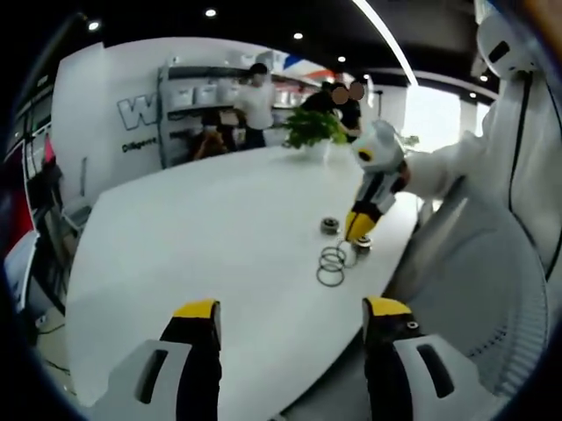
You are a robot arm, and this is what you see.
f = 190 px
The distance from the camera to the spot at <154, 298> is 0.2 m.
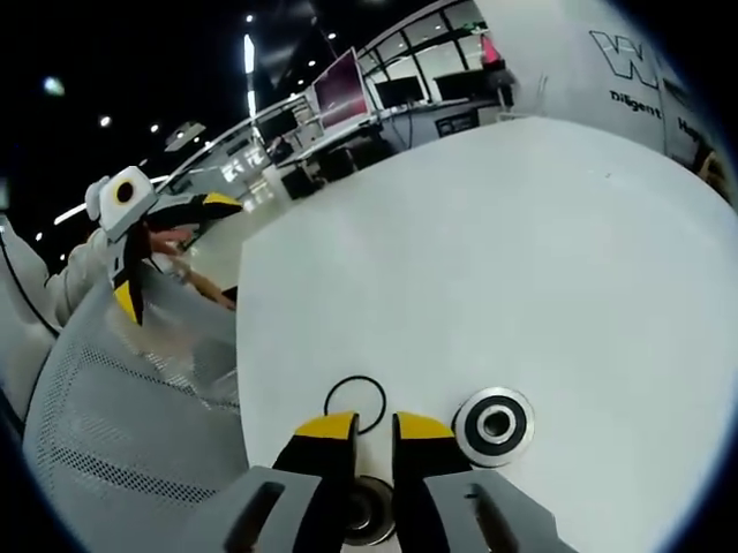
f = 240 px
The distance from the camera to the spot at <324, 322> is 0.2 m.
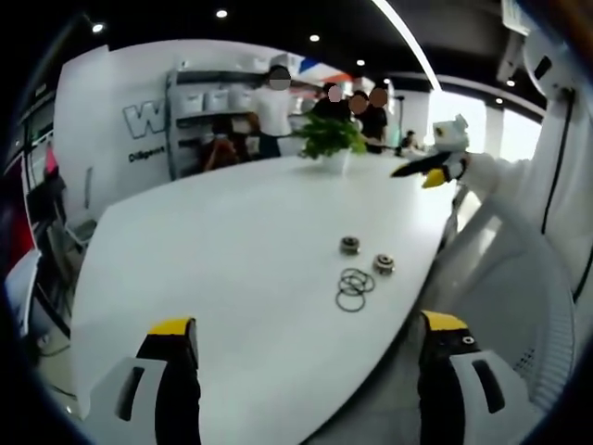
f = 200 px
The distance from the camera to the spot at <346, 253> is 0.4 m.
